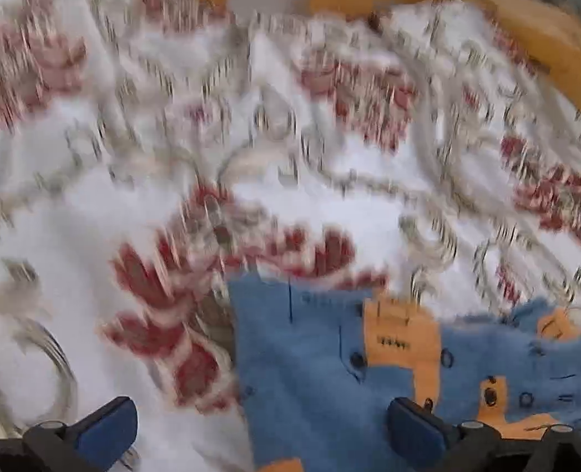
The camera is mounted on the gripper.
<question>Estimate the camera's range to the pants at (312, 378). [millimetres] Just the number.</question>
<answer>160</answer>
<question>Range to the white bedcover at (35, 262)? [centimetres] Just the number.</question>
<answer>19.7</answer>
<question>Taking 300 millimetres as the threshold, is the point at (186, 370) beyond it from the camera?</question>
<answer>nope</answer>
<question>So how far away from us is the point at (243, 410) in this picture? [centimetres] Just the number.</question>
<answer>15.2</answer>
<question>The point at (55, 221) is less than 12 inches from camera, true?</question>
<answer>yep</answer>
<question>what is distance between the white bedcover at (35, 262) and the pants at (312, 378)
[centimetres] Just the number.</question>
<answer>16.1</answer>
